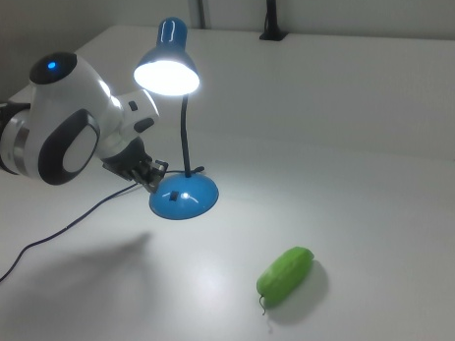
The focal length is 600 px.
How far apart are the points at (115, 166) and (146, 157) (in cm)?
5.7
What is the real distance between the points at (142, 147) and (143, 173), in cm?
6.1
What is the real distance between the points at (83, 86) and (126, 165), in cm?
18.9
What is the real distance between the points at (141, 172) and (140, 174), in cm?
0.4
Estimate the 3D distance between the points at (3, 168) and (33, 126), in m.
0.097
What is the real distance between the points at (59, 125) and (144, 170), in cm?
23.6
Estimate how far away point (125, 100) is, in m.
0.938
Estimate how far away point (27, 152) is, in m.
0.803
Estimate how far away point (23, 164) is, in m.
0.814
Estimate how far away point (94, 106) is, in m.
0.847
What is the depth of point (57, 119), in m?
0.805
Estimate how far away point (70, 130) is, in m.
0.808
